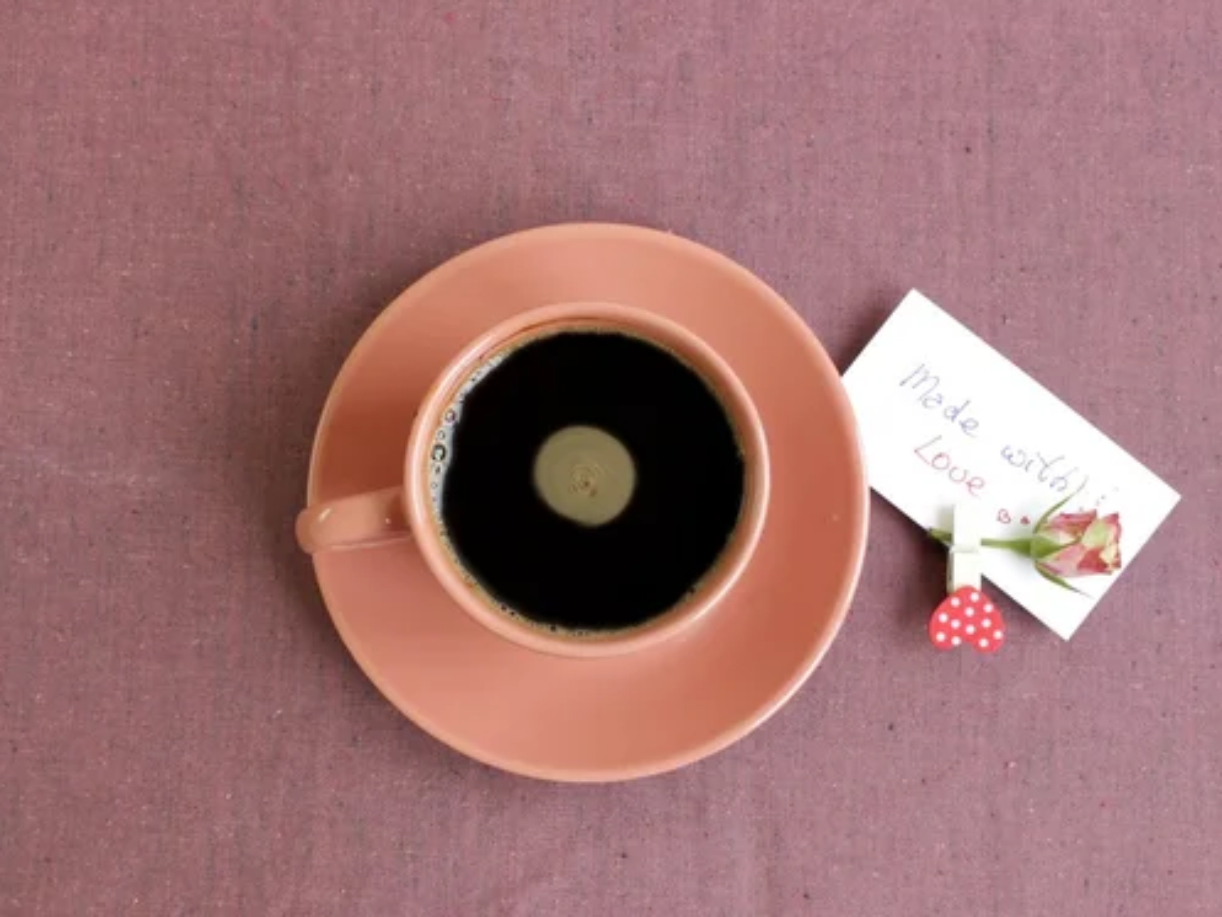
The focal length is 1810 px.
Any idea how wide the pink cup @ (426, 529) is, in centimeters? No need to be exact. ~8 cm
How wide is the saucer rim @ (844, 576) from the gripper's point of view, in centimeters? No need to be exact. ~15 cm
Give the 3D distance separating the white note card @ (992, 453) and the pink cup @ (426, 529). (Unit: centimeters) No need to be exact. ~17 cm
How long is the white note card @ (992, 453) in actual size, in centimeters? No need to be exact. ~10 cm
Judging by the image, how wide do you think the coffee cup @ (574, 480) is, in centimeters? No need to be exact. ~9 cm
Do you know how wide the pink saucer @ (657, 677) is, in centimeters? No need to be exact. ~15 cm
